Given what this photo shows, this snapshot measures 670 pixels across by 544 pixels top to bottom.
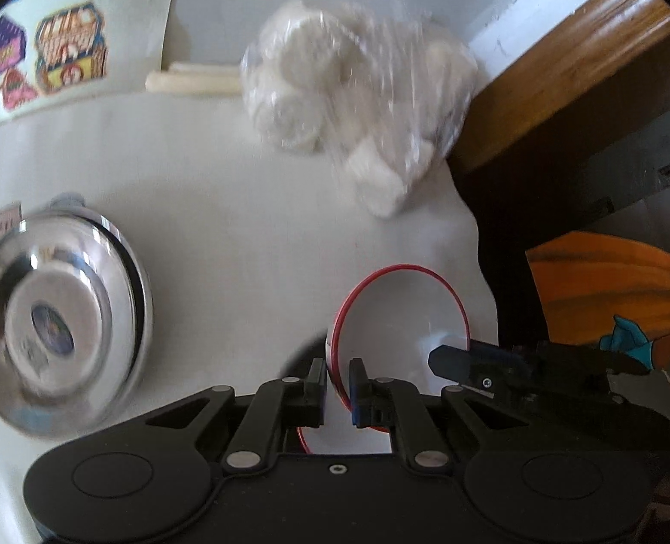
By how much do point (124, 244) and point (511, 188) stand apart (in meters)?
0.473

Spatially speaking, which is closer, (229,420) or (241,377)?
(229,420)

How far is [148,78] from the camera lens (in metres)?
0.238

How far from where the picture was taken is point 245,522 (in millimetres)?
40

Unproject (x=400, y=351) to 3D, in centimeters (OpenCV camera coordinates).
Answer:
(3.7, 4.5, 17.8)

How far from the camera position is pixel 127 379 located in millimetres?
169

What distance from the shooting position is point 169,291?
22.1cm

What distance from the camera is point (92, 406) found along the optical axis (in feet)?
0.490

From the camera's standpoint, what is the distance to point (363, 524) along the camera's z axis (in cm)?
4.0

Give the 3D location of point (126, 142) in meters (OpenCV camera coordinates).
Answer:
(-0.191, -0.122, 0.233)

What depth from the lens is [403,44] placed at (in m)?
0.192

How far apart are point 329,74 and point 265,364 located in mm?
229

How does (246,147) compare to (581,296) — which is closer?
(246,147)

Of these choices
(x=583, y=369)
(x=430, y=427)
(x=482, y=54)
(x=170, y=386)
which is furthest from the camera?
(x=482, y=54)

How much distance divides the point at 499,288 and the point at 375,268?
0.338m

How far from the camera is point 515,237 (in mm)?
538

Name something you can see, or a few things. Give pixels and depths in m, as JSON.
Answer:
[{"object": "white table", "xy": [231, 209], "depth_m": 0.258}, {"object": "upturned steel bowl", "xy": [64, 320], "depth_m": 0.171}]

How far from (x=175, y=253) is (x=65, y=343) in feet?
0.373
